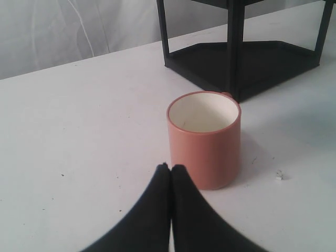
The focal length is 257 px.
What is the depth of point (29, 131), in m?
0.433
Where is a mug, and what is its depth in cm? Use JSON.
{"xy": [205, 138], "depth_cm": 25.0}
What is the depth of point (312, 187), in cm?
28.7
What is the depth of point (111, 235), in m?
0.066
